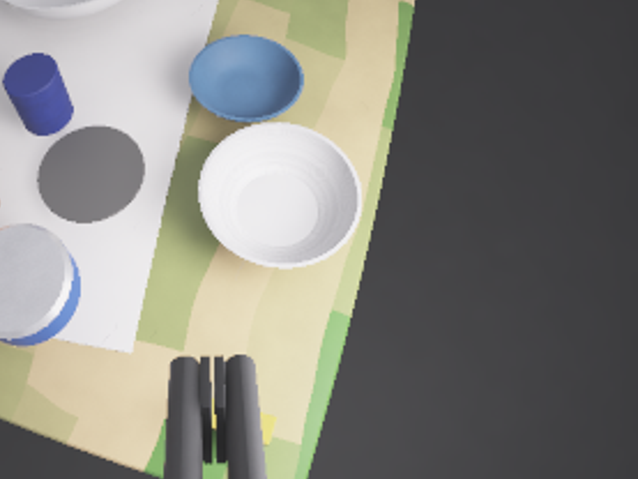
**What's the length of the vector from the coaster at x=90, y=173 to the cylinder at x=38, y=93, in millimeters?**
77 millimeters

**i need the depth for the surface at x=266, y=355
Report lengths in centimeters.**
37.6 centimeters

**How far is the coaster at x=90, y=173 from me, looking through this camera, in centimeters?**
39.9 centimeters

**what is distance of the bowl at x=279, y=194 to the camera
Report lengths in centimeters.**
42.1 centimeters

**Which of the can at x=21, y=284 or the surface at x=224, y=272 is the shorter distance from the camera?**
the can at x=21, y=284

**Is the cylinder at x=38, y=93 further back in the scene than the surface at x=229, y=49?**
no

